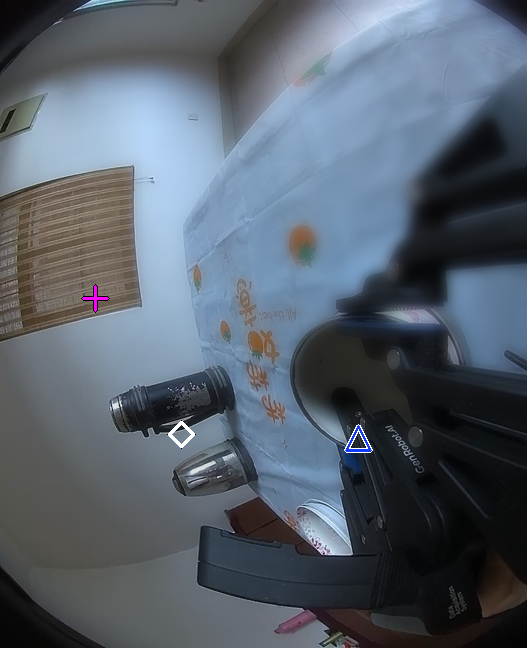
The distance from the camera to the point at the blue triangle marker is 12cm.
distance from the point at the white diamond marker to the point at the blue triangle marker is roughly 207cm
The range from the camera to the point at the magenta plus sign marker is 146cm.
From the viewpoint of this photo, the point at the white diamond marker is 180cm away.
